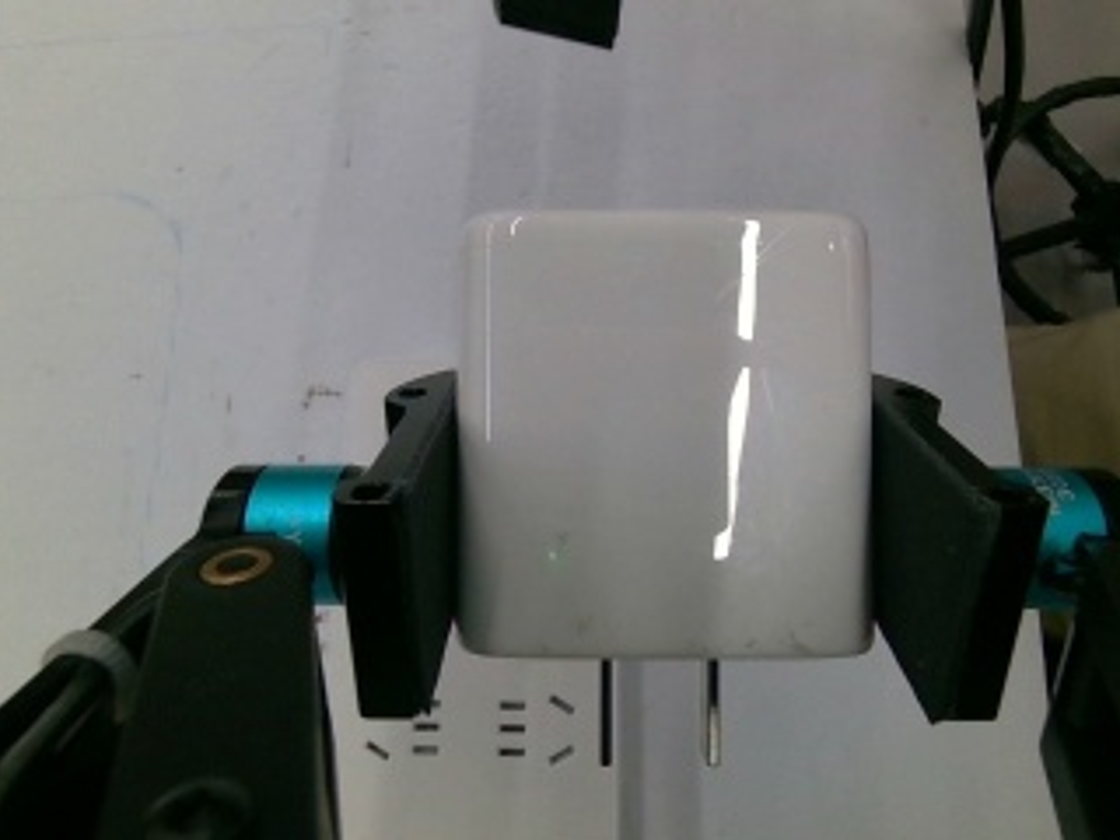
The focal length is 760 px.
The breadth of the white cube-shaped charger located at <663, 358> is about 4 cm.
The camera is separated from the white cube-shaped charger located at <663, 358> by 8 cm.
